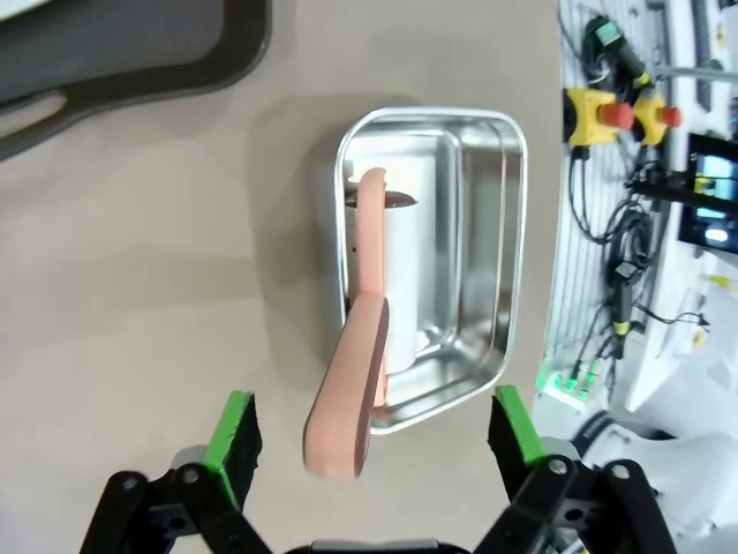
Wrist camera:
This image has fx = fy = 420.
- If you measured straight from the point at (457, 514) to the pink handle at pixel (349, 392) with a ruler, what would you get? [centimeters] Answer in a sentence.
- The vector from the point at (457, 514) to the pink handle at pixel (349, 392) has a length of 40cm.
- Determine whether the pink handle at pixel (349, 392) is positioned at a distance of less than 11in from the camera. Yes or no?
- Yes
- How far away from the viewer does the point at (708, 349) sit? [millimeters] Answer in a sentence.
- The point at (708, 349) sits 912mm from the camera.
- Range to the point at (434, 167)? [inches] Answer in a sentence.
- The depth of the point at (434, 167) is 11in.
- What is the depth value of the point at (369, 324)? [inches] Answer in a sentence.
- The point at (369, 324) has a depth from the camera of 7in.
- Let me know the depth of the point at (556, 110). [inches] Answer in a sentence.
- From where the picture was taken, the point at (556, 110) is about 12in away.
